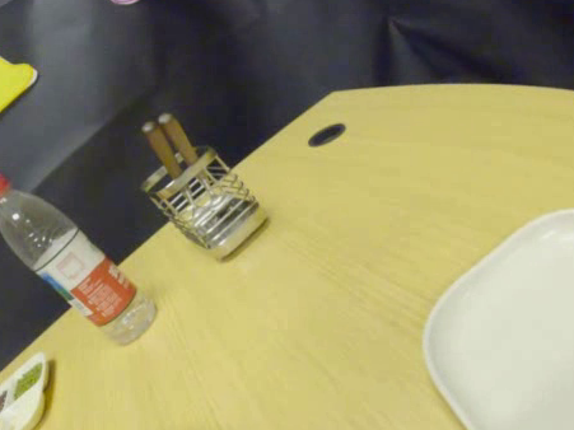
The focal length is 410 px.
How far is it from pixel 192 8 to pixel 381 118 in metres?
0.49

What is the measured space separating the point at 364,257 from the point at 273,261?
0.313ft

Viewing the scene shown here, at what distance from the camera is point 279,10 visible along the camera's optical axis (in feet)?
2.59

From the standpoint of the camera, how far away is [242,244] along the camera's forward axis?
1.387ft

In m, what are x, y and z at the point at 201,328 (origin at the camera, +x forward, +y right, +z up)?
(0.331, -0.071, -0.111)

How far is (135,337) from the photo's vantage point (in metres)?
0.37

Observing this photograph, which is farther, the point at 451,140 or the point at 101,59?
the point at 101,59

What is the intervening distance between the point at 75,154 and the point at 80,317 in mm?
345

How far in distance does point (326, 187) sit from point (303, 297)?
0.17m

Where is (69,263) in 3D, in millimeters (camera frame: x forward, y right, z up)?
(332, -195, -46)

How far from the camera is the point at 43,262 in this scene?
12.68 inches

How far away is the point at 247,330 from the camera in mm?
299

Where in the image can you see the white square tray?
(570,349)

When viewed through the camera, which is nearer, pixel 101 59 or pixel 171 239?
pixel 171 239

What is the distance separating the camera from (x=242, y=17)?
76.6 cm

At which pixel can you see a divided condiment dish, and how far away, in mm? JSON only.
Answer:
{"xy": [10, 409], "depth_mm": 353}

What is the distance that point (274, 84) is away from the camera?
81.7 centimetres

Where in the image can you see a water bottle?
(68, 261)

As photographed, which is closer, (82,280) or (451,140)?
(82,280)

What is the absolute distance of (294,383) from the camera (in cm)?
22.9
